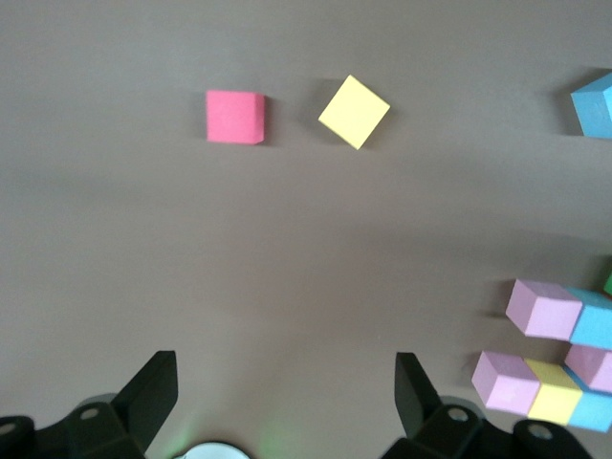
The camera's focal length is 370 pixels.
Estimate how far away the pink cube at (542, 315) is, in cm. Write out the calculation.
Real size ≈ 7.8 cm
Edge pixels: (540, 336), (547, 283)
Apparent size = √((547 - 540)² + (336 - 283)²) = 53 px
Distance = focal length · real size / apparent size = 370 · 7.8 / 53 = 54.5 cm
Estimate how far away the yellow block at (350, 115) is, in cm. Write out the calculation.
Real size ≈ 6.0 cm
Edge pixels: (337, 133), (370, 91)
Apparent size = √((370 - 337)² + (133 - 91)²) = 53 px
Distance = focal length · real size / apparent size = 370 · 6.0 / 53 = 41.9 cm
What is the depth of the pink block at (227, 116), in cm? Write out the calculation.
Real size ≈ 7.0 cm
Edge pixels: (207, 116), (263, 118)
Apparent size = √((263 - 207)² + (118 - 116)²) = 56 px
Distance = focal length · real size / apparent size = 370 · 7.0 / 56 = 46.2 cm
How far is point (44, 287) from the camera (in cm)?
60.6
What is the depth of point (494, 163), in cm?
50.3
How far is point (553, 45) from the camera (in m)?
0.456
